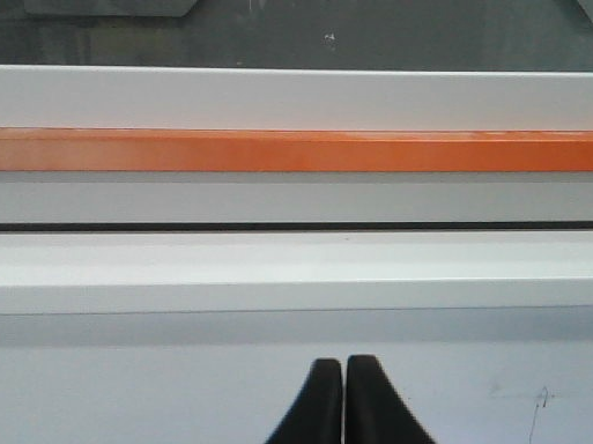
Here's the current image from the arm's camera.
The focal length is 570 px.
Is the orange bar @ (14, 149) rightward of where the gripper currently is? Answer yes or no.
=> No
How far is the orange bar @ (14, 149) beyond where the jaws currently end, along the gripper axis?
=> 233 mm
